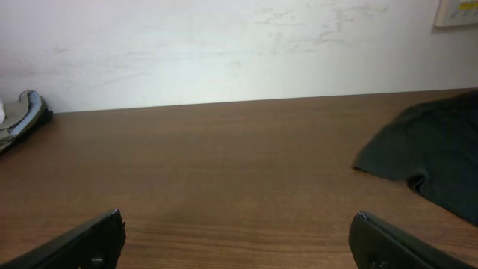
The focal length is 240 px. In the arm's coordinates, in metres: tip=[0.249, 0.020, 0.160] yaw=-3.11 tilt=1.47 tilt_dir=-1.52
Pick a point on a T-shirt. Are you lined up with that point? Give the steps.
T-shirt: at (422, 150)
Spot straight below the gripper: below the image
Offset right in the image ≈ 0.272 m
Offset up in the image ≈ 0.252 m
Image right, in the arm's axes = (cos(yaw), sin(yaw)) = (cos(-3.11), sin(-3.11)) = (-1.000, -0.032)
Image up, in the arm's axes = (-sin(yaw), cos(yaw)) = (0.032, -1.000)
Move = offset right * image right + offset up * image up = 0.272 * (-1.000, -0.032) + 0.252 * (0.032, -1.000) = (-0.264, -0.261) m
Goal = tip + move = (0.249, 0.020) + (-0.264, -0.261) = (-0.015, -0.241) m
Distance to move = sqrt((-0.264)^2 + (-0.261)^2) = 0.371 m
Lined up (within 0.02 m)? 0.371 >= 0.02, so no
